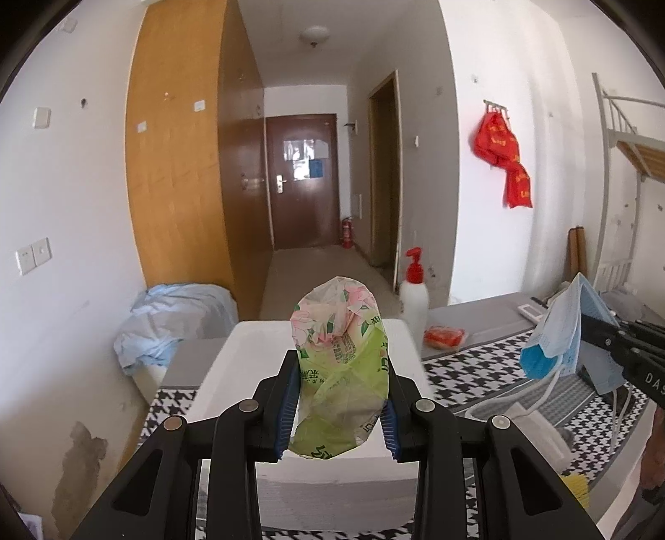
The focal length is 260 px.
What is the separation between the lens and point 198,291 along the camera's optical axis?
1.23 metres

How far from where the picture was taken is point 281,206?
365.4cm

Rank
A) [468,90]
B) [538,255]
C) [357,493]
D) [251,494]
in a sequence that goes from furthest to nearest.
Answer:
1. [538,255]
2. [468,90]
3. [357,493]
4. [251,494]

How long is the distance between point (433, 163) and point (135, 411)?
223.4cm

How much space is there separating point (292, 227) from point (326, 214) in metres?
0.53

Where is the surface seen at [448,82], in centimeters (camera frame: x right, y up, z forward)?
(66.0, 110.7, 109.1)

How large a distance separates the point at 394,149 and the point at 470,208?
1.20m

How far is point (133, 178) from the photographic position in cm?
104.4

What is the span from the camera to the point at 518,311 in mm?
535

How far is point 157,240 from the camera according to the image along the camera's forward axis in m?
1.20

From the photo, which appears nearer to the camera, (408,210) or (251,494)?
(251,494)

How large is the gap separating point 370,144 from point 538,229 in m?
1.91

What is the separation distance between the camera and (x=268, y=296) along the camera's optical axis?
2.38 metres

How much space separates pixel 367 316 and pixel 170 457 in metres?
0.09

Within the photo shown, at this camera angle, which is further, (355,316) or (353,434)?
(355,316)

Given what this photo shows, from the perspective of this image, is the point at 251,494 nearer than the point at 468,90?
Yes

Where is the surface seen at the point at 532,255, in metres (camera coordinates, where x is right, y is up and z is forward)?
(1.479, 0.143, 1.497)

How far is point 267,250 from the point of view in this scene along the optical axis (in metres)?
3.00

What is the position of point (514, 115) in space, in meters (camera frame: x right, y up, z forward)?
(1.148, 1.025, 1.124)

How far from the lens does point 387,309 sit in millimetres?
2069

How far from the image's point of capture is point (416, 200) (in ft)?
5.87

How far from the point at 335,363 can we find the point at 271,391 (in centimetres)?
3.0

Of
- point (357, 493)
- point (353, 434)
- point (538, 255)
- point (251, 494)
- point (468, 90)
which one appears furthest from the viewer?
point (538, 255)
